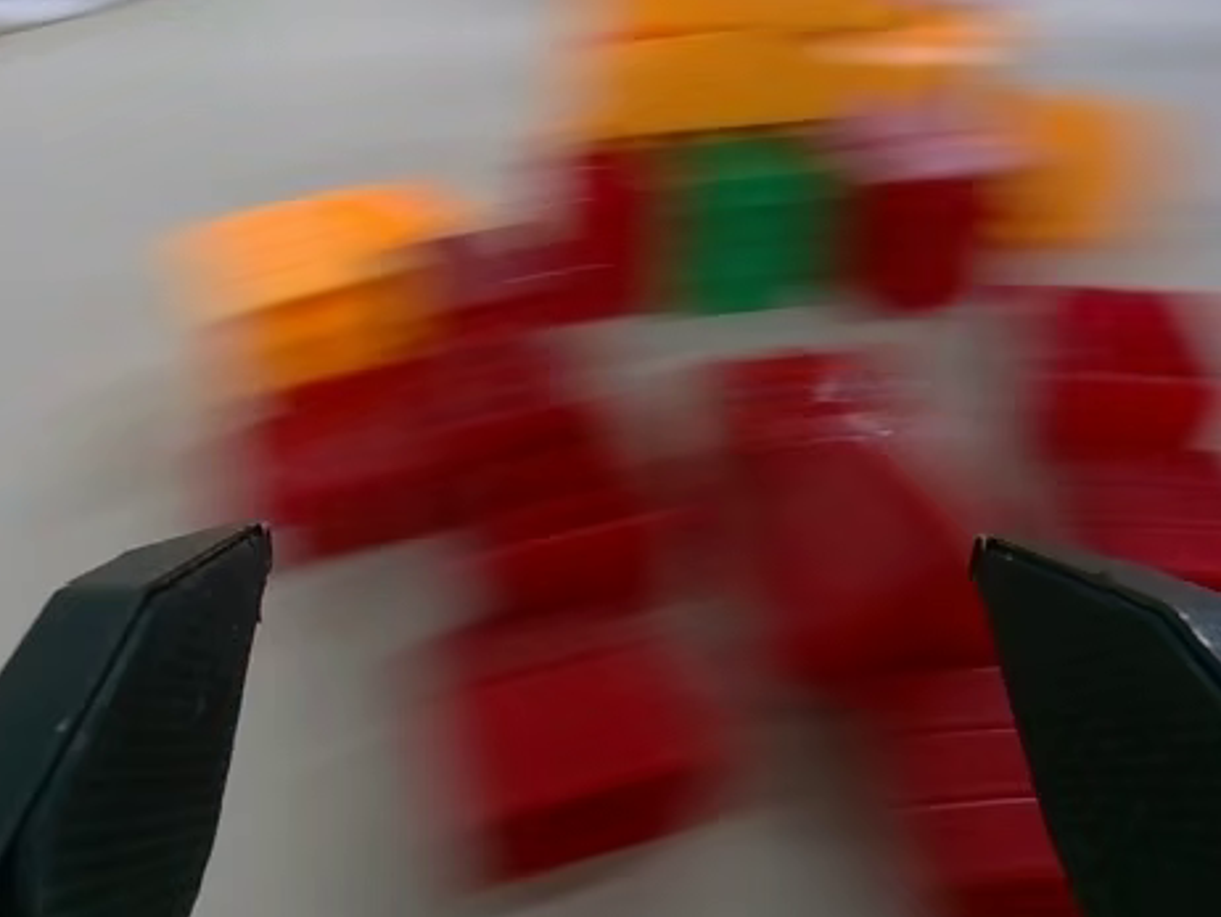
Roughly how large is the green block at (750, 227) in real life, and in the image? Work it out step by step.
Physical size ≈ 3.4 cm
Endpoints: (750, 136), (750, 310)
Apparent size = 310 - 136 = 174 px
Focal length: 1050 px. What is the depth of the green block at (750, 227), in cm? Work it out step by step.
Distance = focal length × physical size / apparent size = 1050 × 3.4 / 174 = 20.5 cm
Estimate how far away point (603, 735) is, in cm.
11.6
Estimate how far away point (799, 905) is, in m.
0.11
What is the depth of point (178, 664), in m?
0.08
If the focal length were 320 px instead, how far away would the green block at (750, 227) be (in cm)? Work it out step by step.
Distance = focal length × physical size / apparent size = 320 × 3.4 / 174 = 6.3 cm
